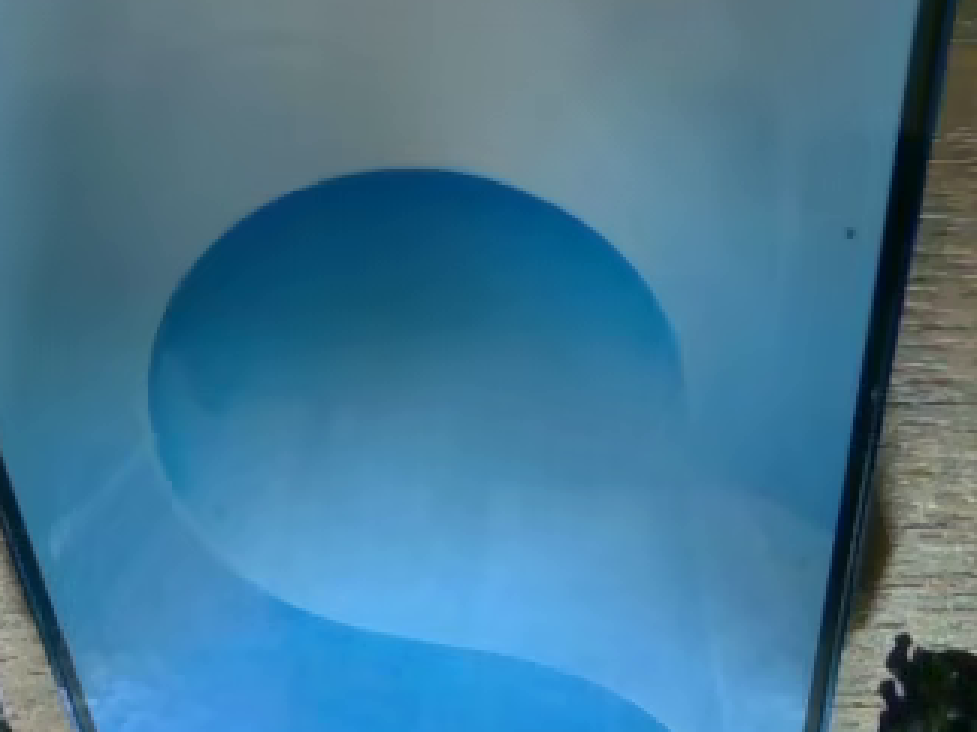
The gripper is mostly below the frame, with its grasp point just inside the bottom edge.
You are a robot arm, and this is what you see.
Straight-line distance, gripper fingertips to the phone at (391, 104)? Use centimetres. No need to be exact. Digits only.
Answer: 6
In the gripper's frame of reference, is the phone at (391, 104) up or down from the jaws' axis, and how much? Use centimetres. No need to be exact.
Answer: up by 6
